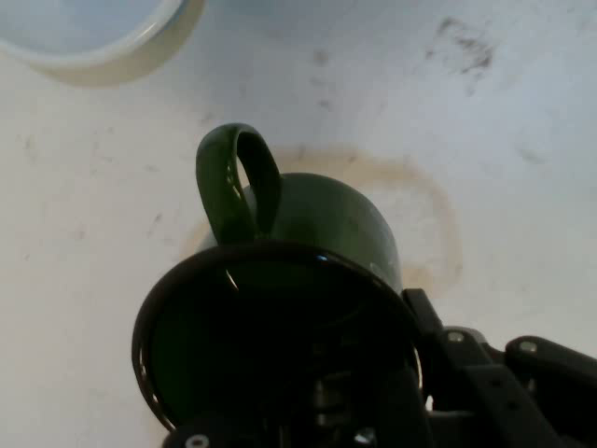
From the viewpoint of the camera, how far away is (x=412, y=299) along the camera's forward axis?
0.173 meters

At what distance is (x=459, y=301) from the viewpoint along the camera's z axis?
33.5cm

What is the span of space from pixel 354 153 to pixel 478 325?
0.125 metres

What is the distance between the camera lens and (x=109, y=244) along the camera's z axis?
360 millimetres

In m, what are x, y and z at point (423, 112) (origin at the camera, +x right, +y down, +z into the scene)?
(0.071, -0.063, 0.320)

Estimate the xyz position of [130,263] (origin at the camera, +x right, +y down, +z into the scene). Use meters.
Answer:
(-0.108, 0.026, 0.361)

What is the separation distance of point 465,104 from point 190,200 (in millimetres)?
171

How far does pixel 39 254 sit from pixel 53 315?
4.2cm

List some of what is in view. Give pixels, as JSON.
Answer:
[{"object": "handle", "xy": [238, 181]}]

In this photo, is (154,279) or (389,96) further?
(154,279)

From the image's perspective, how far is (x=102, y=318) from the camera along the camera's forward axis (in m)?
0.370

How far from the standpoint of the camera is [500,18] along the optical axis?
307 millimetres

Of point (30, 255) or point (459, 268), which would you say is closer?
point (459, 268)

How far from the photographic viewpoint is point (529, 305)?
0.330 m

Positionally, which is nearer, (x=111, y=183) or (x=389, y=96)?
(x=389, y=96)

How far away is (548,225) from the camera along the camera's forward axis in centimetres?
32.1

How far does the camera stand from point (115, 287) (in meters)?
0.365

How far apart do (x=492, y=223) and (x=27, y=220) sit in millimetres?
288
